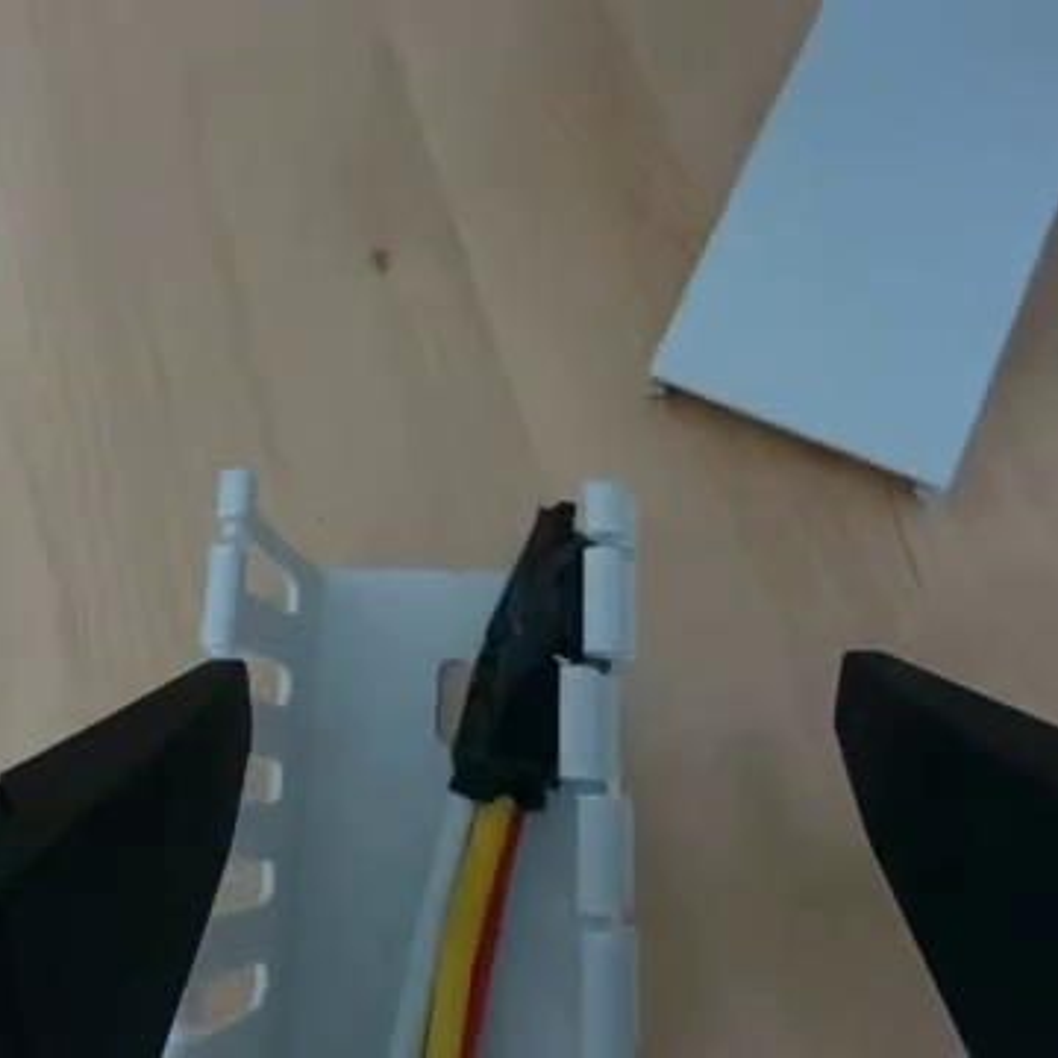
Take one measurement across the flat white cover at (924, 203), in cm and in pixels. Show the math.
Real span ≈ 5.1 cm
Edge pixels: (760, 139), (1042, 250)
Span in the image = √((1042 − 760)² + (250 − 139)²) = 303 px
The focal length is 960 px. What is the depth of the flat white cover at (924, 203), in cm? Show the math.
Distance from the camera = focal length × real span ÷ span in the image = 960 × 5.1 ÷ 303 = 16.2 cm
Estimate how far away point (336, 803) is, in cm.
15.3
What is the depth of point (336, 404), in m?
0.174
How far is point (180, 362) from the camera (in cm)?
18.1
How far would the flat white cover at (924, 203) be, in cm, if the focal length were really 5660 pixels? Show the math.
Distance from the camera = focal length × real span ÷ span in the image = 5660 × 5.1 ÷ 303 = 95.3 cm
